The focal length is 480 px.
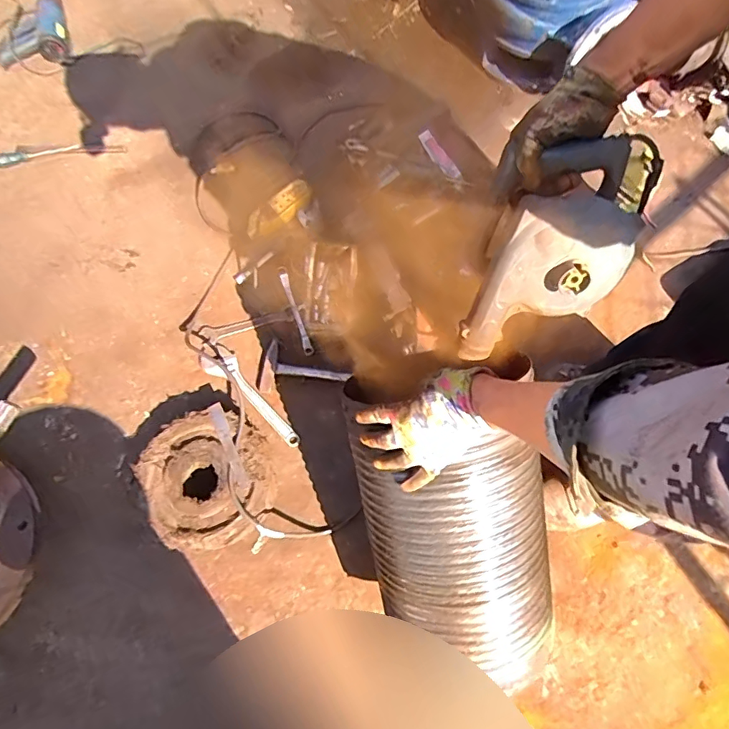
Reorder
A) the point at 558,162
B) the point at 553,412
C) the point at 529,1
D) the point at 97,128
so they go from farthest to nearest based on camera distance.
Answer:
the point at 97,128 → the point at 529,1 → the point at 558,162 → the point at 553,412

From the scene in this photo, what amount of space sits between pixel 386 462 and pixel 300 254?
73.8 centimetres

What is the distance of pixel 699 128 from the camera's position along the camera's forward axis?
1235 mm

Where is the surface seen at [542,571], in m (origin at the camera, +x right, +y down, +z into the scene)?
(0.256, 0.296, 0.669)

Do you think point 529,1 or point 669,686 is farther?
point 529,1

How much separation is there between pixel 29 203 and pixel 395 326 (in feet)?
3.131

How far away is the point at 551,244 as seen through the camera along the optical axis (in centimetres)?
54.8

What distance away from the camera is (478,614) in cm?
63.6

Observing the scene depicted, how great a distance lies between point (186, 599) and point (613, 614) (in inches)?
33.15

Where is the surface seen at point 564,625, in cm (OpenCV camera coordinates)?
(39.0, 50.8, 90.4)

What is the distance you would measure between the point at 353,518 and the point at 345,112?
986 mm

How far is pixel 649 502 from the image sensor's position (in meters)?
0.283

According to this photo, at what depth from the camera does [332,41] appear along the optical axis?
137.1cm

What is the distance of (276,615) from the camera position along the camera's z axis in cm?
91.6

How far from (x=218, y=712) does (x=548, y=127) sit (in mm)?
1095

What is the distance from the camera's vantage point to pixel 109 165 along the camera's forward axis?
128.1 cm

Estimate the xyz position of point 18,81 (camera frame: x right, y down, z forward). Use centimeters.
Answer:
(-95.6, -78.2, 142.0)

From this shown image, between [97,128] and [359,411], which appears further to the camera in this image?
[97,128]

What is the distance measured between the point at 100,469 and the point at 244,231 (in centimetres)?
62.4

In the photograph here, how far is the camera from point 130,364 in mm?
1118

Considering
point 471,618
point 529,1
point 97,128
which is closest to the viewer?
point 471,618

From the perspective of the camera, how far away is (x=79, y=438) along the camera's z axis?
1.048 meters

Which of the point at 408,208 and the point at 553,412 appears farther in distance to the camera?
the point at 408,208
